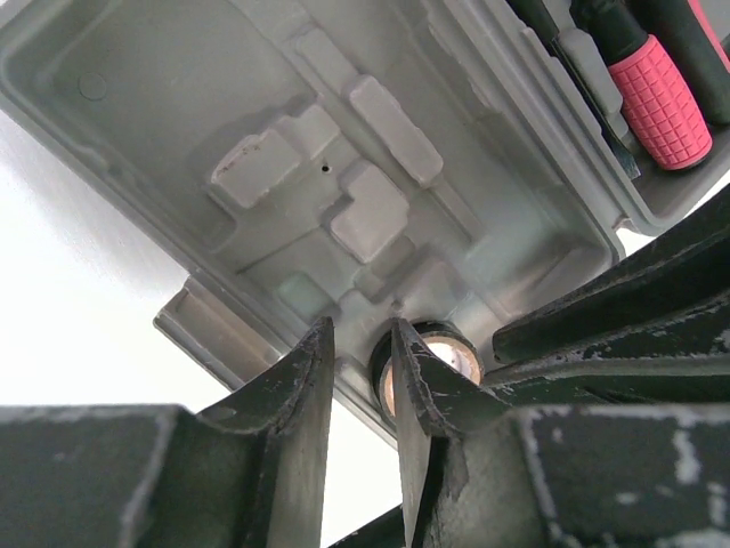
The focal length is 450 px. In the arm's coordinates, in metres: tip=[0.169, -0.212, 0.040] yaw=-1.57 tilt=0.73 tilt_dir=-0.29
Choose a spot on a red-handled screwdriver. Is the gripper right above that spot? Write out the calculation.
Red-handled screwdriver: at (663, 113)
Spot straight below the gripper: (348, 314)
Offset right in the image ≈ 0.122 m
Offset up in the image ≈ 0.075 m
Image right, in the arm's axes = (cos(yaw), sin(yaw)) = (cos(-1.57), sin(-1.57)) = (0.001, -1.000)
Image up, in the arm's axes = (-sin(yaw), cos(yaw)) = (1.000, 0.001)
Move = offset right × image right + offset up × image up = 0.122 × (0.001, -1.000) + 0.075 × (1.000, 0.001) = (0.075, -0.122) m
New position = tip + move = (0.169, -0.212) + (0.075, -0.122) = (0.244, -0.334) m
Distance to move = √(0.075² + (-0.122)²) = 0.143 m
Lined up (within 0.02 m)? 0.143 ≥ 0.02, so no
